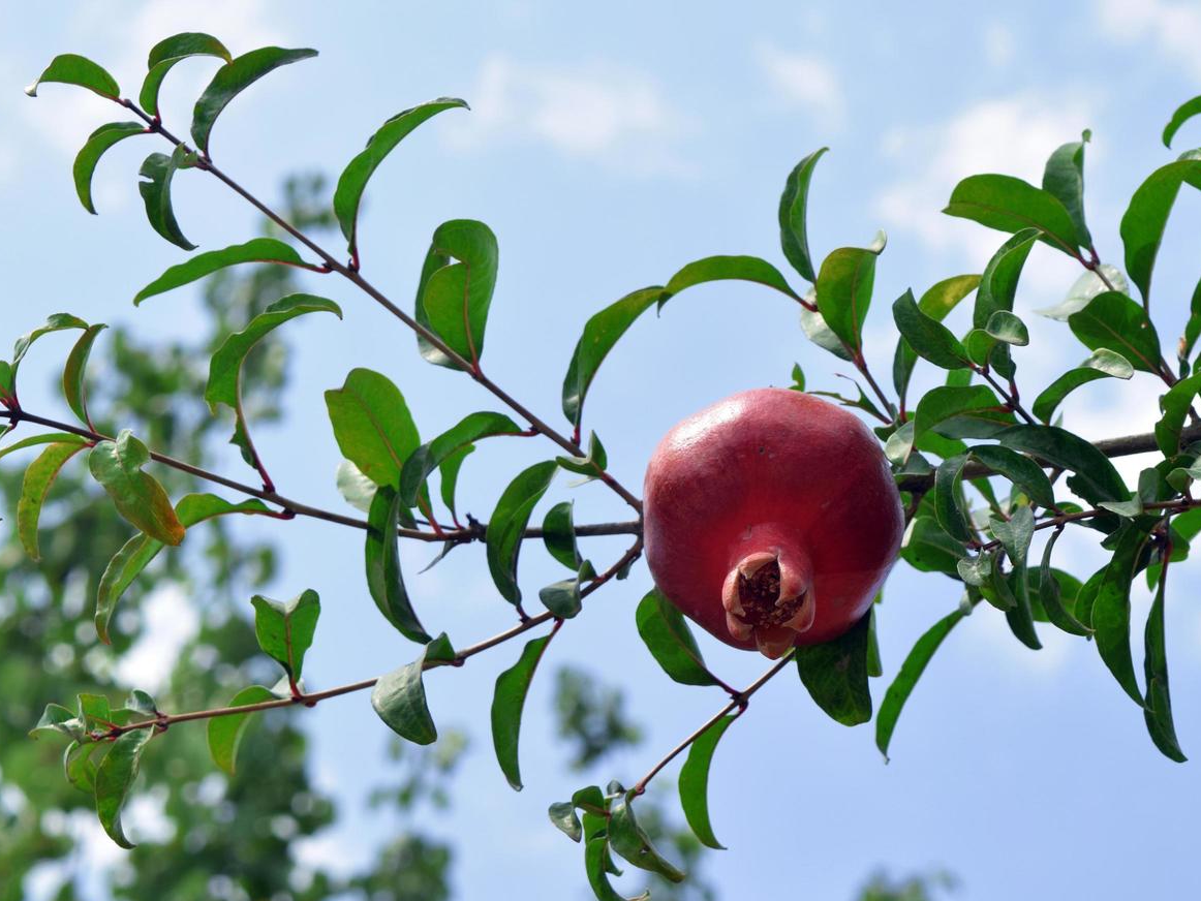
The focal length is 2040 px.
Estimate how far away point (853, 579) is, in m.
0.610
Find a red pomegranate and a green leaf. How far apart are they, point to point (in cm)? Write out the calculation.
Red pomegranate: pixel (772, 518), depth ≈ 59.9 cm
Green leaf: pixel (1160, 680), depth ≈ 61.8 cm
Offset in the image plane ≈ 12.8 cm
Depth offset = 61.8 - 59.9 = 1.9 cm
Distance = √(offset in the image plane² + depth offset²) = √(12.8² + 1.9²) = 12.9 cm
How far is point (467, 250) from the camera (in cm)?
67.5
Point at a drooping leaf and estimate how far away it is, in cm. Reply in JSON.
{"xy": [514, 706], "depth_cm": 67.8}
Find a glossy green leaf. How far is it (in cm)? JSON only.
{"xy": [222, 261], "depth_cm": 67.5}
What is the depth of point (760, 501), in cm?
60.0
